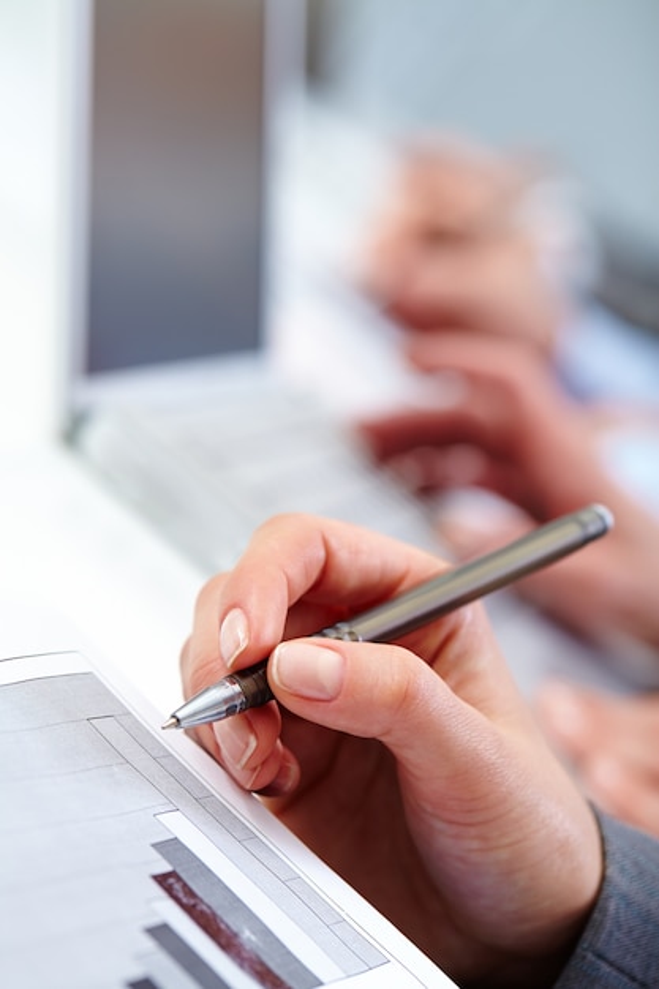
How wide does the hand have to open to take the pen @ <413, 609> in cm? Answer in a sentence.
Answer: It's about 1.0 cm across.
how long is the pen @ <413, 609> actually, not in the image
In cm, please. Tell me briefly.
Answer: Somewhere around 13.2 cm.
